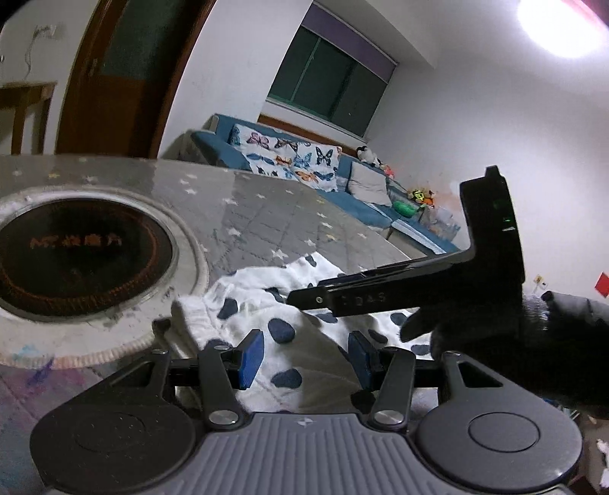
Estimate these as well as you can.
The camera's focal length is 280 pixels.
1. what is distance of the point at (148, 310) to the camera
around 0.20 m
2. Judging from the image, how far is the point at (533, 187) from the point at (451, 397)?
around 3.19 m
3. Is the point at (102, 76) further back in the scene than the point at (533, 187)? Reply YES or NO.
NO
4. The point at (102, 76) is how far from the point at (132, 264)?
around 2.17 m
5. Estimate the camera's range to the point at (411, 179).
around 3.20 m
